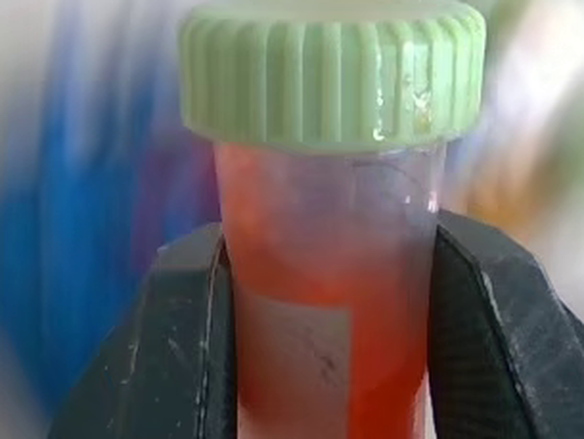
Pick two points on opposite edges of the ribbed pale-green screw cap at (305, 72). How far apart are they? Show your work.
Physical span ≈ 3.1 cm
Endpoints: (182, 72), (481, 72)
Span in the image = 481 − 182 = 299 px
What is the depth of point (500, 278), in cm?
7.6
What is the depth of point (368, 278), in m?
0.08
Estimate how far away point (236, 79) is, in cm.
7.4
